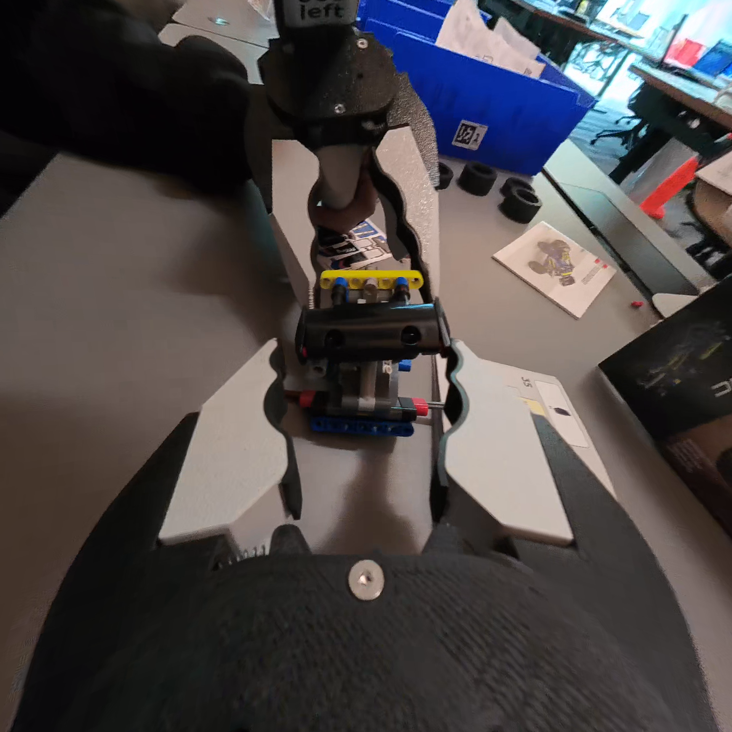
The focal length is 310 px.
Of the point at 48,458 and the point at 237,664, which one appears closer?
the point at 237,664

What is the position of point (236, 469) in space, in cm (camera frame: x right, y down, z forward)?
(-3.0, 2.4, 7.2)

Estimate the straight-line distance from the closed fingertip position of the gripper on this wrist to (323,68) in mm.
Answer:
148

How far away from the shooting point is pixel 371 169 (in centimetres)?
17.7

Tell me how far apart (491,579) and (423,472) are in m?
0.13

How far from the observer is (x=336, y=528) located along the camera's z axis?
0.15m

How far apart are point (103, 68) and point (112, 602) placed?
34.1cm

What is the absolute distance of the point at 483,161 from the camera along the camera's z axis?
453mm

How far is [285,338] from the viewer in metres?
0.20

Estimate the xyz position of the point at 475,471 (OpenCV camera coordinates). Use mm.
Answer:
(26, 25, 72)

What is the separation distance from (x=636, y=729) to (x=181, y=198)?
342mm

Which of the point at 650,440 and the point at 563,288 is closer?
the point at 650,440

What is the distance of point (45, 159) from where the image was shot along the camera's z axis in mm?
254

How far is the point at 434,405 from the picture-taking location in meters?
0.19

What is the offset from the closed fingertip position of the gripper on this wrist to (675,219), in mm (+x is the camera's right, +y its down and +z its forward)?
(2685, -1259, 2516)

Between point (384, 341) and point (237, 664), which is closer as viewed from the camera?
point (237, 664)

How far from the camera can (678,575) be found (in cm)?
17.7

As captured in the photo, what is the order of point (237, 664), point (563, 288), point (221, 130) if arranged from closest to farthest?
point (237, 664), point (221, 130), point (563, 288)

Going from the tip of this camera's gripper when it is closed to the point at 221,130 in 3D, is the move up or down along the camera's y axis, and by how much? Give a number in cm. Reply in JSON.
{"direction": "up", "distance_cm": 16.9}

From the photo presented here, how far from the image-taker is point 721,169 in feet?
0.91

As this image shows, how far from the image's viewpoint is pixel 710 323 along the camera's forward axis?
192 millimetres

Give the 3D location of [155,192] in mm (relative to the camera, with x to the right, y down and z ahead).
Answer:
(-173, -143, 252)

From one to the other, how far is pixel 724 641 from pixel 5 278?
17.61 inches

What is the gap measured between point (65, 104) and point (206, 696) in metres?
0.37

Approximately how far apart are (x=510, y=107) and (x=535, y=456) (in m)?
0.50

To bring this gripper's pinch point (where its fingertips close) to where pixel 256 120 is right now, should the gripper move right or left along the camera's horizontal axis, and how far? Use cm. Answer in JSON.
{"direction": "left", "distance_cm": 5.8}

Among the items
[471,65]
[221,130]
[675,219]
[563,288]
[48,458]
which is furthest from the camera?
[675,219]
